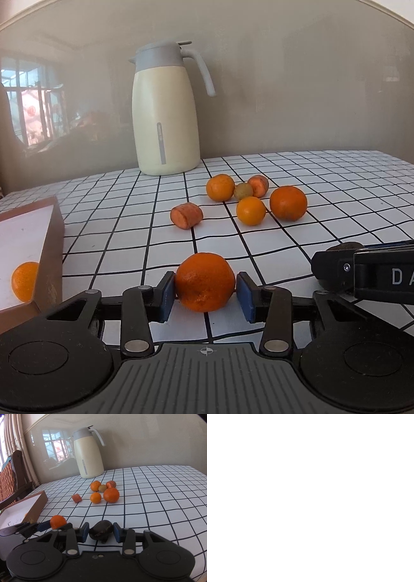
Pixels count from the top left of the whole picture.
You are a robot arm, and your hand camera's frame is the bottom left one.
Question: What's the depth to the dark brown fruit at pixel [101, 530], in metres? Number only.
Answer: 0.122

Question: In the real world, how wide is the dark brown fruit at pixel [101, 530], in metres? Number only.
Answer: 0.025

